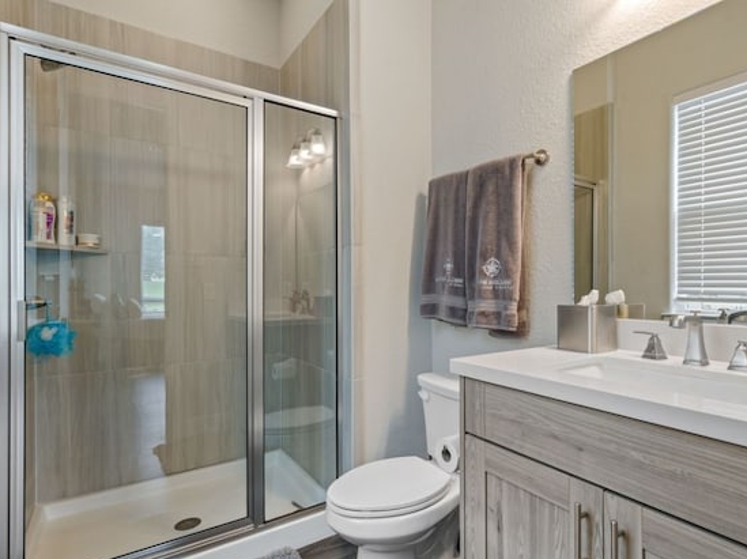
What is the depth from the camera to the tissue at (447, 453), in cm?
151.7
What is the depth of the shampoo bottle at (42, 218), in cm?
157.4
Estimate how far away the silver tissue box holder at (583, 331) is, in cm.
130.8
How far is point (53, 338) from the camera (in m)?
1.615
